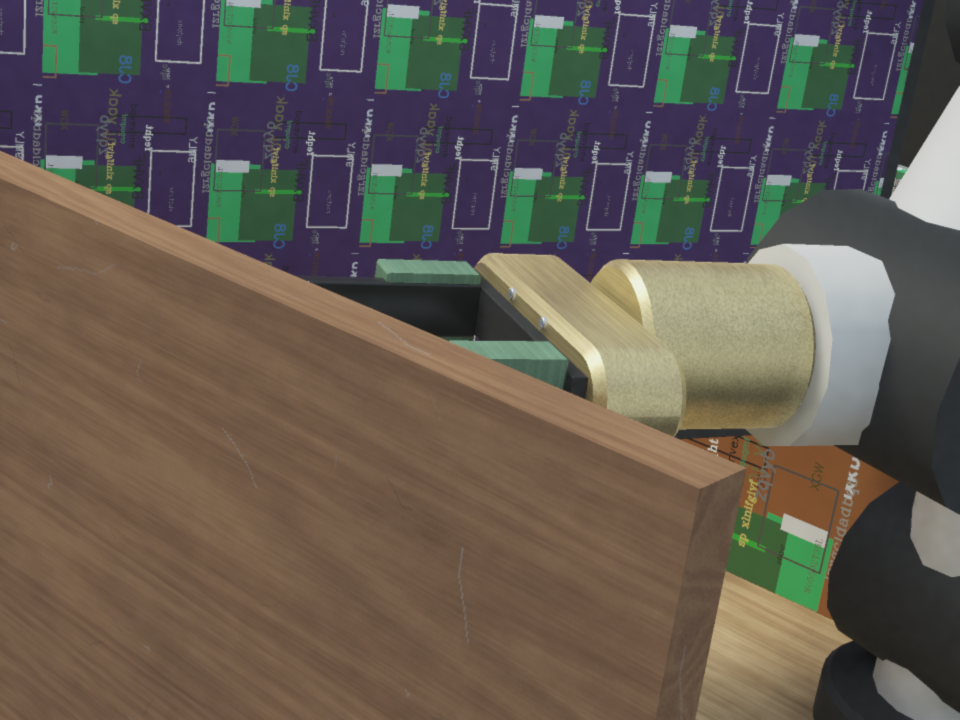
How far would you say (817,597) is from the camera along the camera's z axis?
1.029m

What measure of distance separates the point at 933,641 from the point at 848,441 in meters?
0.261

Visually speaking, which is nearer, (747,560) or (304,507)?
(304,507)

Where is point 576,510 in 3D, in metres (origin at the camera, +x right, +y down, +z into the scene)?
(0.023, 0.036, 0.358)

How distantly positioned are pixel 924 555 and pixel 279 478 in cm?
51.1

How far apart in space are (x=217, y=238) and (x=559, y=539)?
424mm

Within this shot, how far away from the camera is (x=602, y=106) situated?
31.60 inches

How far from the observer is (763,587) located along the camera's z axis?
3.465 feet

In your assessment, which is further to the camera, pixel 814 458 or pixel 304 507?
pixel 814 458

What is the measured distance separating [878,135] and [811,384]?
34.5 centimetres

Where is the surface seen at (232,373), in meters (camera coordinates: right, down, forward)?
(-0.073, 0.004, 0.437)

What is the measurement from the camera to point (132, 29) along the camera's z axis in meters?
0.692

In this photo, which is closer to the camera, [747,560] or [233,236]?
[233,236]

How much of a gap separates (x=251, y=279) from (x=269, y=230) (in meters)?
0.327

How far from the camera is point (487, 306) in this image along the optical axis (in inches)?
23.41

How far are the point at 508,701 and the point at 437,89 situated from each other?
441mm

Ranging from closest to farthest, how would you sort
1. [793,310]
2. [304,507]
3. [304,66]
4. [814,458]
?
[304,507]
[793,310]
[304,66]
[814,458]

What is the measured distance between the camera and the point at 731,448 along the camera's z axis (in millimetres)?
1051

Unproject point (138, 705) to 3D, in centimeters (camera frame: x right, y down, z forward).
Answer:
(-11.7, 11.8, 50.5)

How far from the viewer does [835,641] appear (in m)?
0.998

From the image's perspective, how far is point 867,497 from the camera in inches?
38.95

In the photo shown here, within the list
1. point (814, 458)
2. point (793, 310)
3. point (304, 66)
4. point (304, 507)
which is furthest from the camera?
point (814, 458)

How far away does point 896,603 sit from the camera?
2.750ft
